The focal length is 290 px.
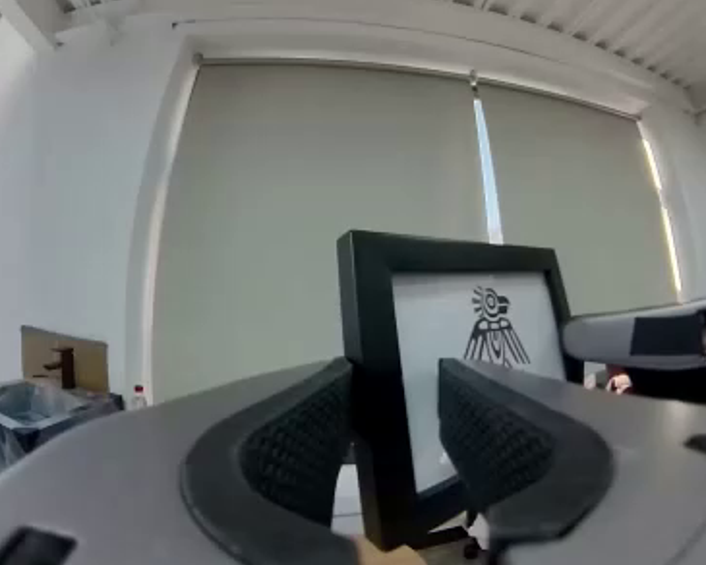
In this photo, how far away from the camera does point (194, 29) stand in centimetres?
130.0

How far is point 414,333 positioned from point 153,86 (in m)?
1.95

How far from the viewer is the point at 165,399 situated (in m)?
1.38

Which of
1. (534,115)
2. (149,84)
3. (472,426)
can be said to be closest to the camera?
(472,426)

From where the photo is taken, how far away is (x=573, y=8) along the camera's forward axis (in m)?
1.11

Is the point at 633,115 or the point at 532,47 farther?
the point at 633,115

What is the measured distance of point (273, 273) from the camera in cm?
146.7

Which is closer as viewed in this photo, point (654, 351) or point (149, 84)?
point (654, 351)

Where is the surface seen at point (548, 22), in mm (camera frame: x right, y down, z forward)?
(1387, -1842, 1277)

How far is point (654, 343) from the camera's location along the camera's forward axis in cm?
9.8

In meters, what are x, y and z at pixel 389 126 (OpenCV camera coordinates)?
(0.201, -0.912, 1.542)

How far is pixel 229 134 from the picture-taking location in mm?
1488

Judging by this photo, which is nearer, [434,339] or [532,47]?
[434,339]

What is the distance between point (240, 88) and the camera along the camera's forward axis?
1.51 metres

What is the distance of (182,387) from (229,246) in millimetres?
743

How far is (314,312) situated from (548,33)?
2.47 m

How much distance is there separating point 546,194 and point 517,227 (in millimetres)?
351

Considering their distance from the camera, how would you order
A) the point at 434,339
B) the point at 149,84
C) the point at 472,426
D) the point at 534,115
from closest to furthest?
the point at 472,426, the point at 434,339, the point at 149,84, the point at 534,115

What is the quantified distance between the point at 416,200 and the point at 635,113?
2420mm

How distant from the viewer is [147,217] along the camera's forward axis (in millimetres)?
1345

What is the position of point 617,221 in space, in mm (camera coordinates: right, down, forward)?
(1920, -357, 1585)

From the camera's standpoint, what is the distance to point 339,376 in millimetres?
101

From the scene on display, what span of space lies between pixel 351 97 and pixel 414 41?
1.792 ft
